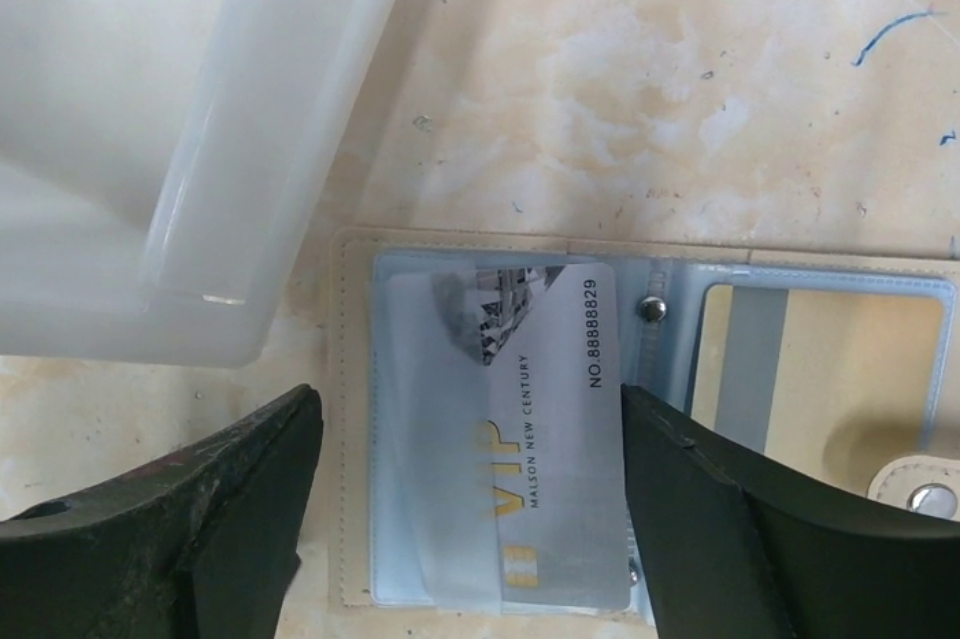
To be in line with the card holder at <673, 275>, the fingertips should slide 0.049 metres right.
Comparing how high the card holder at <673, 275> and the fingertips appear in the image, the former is higher.
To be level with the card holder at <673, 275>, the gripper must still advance 0.019 metres.
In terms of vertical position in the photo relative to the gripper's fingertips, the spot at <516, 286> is further up.
